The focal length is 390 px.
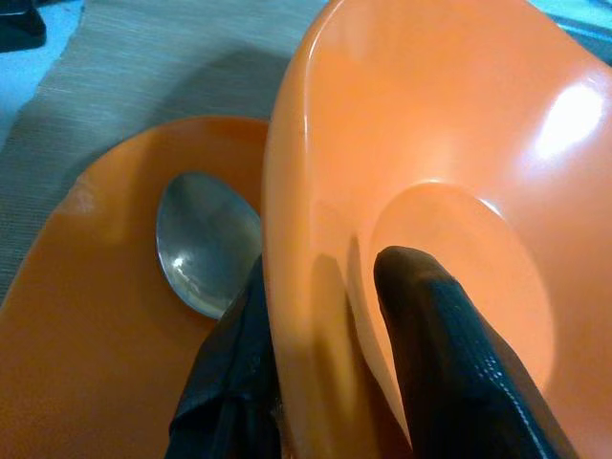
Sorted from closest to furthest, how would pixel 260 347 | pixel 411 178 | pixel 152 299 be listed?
pixel 260 347 → pixel 152 299 → pixel 411 178

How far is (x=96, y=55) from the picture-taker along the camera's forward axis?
0.19 metres

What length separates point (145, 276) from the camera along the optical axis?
4.89 inches

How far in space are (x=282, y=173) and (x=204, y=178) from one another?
0.08 meters

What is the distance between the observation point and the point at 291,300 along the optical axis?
0.207 feet

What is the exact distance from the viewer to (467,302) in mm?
71

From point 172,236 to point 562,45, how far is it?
0.18 m

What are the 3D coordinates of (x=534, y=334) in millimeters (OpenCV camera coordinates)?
(92, 42, 157)

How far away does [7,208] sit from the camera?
0.14 meters

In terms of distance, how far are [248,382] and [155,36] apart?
216 millimetres

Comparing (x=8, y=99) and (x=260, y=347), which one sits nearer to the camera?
(x=260, y=347)

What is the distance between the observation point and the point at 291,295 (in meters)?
0.06

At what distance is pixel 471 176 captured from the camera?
0.17m

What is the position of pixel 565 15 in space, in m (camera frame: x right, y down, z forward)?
(0.251, -0.213, 0.374)

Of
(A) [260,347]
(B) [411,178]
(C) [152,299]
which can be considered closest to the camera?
(A) [260,347]

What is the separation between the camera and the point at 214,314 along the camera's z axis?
11.9 centimetres

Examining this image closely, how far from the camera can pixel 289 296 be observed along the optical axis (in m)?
0.06

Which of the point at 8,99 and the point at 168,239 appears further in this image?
the point at 8,99

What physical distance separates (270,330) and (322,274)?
0.01 metres

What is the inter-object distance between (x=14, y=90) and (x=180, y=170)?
95 mm

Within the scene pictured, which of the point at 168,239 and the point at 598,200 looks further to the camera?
the point at 598,200

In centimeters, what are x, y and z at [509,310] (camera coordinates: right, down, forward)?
(8.1, 3.2, 15.6)

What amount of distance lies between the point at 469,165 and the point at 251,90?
117mm
